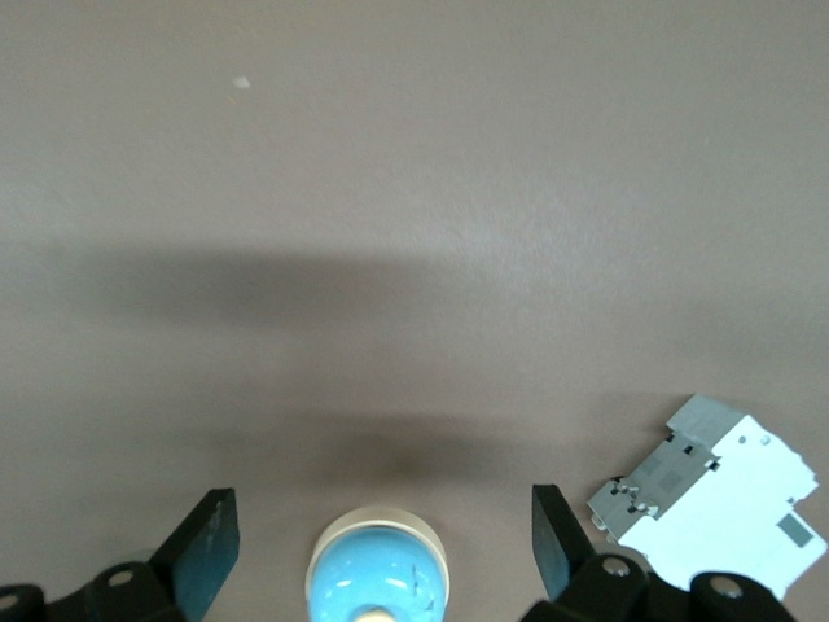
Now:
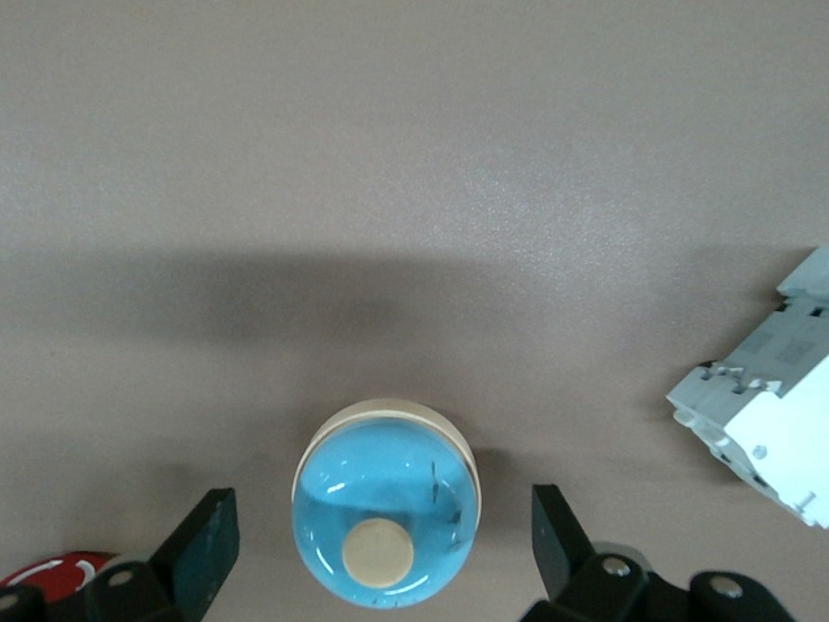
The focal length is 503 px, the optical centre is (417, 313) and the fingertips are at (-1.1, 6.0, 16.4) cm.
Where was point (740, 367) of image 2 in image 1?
[636, 486]
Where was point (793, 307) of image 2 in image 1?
[676, 440]
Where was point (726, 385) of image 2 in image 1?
[624, 503]
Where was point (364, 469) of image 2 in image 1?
[364, 569]
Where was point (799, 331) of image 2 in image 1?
[676, 463]
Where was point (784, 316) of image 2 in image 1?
[669, 447]
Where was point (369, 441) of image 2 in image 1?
[367, 546]
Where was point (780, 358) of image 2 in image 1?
[661, 484]
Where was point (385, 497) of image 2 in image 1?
[379, 591]
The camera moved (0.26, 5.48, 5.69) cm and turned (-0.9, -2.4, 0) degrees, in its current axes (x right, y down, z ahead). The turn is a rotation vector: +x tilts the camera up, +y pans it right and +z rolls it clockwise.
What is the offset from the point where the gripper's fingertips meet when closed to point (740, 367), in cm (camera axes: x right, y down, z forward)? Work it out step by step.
Same point in image 1: (636, 486)
Lens distortion: small
With the camera's turn undone = (636, 486) rotated by (0.9, 2.4, 0) degrees = (660, 480)
Shift in y = 480 − 367 = 113 px
Pixels from centre = 480 − 313 = 167 px
Depth = (focal length × move down − pixels from centre × move ahead) / shift = (503 × 5.48 − 167 × 5.69) / 113 = (2756.44 − 950.23) / 113 = 1806.21 / 113 = 16.0 cm
Right of the camera = (x − centre x) × depth / focal length = (740 − 417) × 16.0 / 503 = 10.3 cm
Down from the camera = (y − centre y) × depth / focal length = (367 − 313) × 16.0 / 503 = 1.7 cm
Offset = (right, down, depth) − fingertips = (10.3, 1.7, 16.0) − (-1.1, 6.0, 16.4) = (11.4, -4.3, -0.4) cm
Between the fingers? no
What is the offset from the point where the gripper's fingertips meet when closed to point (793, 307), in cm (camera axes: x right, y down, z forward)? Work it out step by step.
Same point in image 1: (676, 440)
Lens distortion: small
With the camera's turn undone = (676, 440) rotated by (0.9, 2.4, 0) degrees = (702, 434)
Shift in y = 434 − 307 = 127 px
Pixels from centre = 434 − 313 = 121 px
Depth = (focal length × move down − pixels from centre × move ahead) / shift = (503 × 5.48 − 121 × 5.69) / 127 = (2756.44 − 688.49) / 127 = 2067.95 / 127 = 16.3 cm
Right of the camera = (x − centre x) × depth / focal length = (793 − 417) × 16.3 / 503 = 12.2 cm
Down from the camera = (y − centre y) × depth / focal length = (307 − 313) × 16.3 / 503 = -0.2 cm
Offset = (right, down, depth) − fingertips = (12.2, -0.2, 16.3) − (-1.1, 6.0, 16.4) = (13.3, -6.2, -0.1) cm
Between the fingers? no
